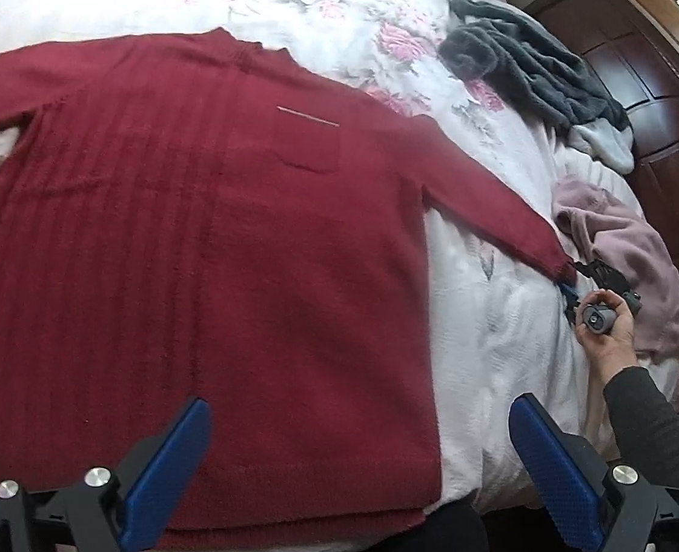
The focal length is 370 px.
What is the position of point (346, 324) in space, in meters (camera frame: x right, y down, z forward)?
(0.007, 0.047, 0.359)

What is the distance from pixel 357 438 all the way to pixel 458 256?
0.268m

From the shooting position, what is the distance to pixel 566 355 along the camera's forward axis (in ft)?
1.713

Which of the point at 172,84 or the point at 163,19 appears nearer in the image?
the point at 172,84

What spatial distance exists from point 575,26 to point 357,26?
1.193 m

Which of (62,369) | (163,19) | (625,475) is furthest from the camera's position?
(163,19)

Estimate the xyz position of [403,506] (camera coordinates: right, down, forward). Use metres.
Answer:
(0.059, 0.220, 0.303)

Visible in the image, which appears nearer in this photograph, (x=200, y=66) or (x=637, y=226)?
(x=200, y=66)

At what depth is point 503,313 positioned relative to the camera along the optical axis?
0.478 metres

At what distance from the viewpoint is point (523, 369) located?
459mm

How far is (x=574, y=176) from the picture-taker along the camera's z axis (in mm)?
722

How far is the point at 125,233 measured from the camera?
11.29 inches

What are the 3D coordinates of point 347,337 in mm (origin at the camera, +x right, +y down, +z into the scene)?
(8, 59, 355)

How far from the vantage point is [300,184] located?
0.397m

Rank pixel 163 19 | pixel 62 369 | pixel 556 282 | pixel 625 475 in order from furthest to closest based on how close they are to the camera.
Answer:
pixel 556 282 → pixel 163 19 → pixel 62 369 → pixel 625 475

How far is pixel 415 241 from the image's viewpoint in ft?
1.427

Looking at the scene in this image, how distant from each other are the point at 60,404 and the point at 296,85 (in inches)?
18.47

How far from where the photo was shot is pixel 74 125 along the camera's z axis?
0.291 m

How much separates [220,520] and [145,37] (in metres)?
0.574

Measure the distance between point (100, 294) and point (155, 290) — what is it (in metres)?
0.049

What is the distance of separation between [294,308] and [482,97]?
658 millimetres

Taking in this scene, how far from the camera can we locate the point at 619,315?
434 millimetres

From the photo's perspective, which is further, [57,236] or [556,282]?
[556,282]
